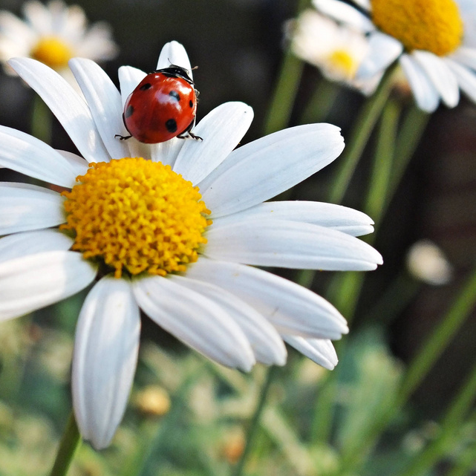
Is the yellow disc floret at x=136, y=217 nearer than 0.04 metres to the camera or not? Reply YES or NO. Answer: NO
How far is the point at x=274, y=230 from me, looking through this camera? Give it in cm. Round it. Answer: approximately 9 centimetres
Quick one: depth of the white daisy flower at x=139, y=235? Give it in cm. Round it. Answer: approximately 9 centimetres
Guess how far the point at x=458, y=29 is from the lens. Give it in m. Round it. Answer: approximately 0.12 metres
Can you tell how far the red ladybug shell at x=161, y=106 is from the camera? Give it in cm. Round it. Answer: approximately 9 centimetres
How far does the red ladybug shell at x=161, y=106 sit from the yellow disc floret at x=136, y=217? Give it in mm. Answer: approximately 10 millimetres
